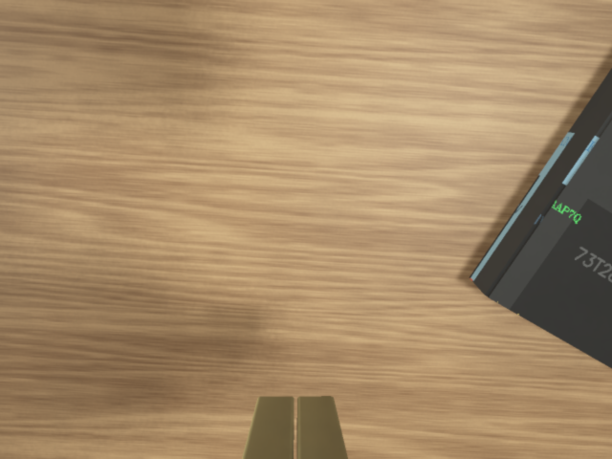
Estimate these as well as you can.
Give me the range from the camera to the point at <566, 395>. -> 18.4 centimeters
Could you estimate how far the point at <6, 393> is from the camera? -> 18.6 centimeters
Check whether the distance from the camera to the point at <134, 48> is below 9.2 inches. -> yes
